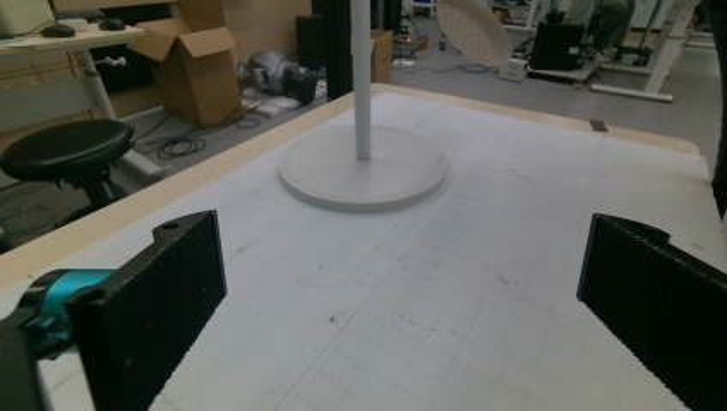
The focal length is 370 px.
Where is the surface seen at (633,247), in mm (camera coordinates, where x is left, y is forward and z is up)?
(-54, 74, -8)

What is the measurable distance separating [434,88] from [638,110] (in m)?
1.374

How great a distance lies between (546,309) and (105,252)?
0.387 meters

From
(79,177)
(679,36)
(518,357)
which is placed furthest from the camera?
(679,36)

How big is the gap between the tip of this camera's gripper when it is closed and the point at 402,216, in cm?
27.7

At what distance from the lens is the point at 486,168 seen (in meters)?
0.477

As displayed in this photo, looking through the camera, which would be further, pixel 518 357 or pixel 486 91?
pixel 486 91

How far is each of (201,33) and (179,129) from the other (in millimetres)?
569

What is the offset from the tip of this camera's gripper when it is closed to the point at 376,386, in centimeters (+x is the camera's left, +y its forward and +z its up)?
(0.2, 12.3, -10.8)

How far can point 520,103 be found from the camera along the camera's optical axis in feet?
8.427

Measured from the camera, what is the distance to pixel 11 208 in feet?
5.178

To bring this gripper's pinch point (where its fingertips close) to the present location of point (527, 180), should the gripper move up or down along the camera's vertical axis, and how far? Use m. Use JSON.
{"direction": "up", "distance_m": 0.038}

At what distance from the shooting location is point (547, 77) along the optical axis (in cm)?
302.9

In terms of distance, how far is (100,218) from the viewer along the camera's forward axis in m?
0.393

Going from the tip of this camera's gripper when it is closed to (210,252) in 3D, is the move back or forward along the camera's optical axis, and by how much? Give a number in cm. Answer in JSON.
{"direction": "back", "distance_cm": 3.0}

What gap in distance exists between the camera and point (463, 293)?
302mm

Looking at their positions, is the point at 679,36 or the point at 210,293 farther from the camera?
the point at 679,36

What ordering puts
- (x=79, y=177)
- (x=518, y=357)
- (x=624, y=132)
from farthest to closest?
(x=79, y=177) → (x=624, y=132) → (x=518, y=357)

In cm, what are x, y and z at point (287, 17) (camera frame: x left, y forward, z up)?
(61.2, 295.4, 149.8)

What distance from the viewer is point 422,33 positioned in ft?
13.445

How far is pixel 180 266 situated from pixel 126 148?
1194 millimetres

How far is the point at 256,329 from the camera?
10.72 inches

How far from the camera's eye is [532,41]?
347.6cm

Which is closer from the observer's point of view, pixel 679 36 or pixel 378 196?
pixel 378 196

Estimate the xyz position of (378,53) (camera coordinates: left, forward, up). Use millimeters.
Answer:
(-97, 2553, 1044)

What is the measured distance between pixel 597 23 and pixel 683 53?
150.5 cm

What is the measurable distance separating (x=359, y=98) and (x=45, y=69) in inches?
82.05
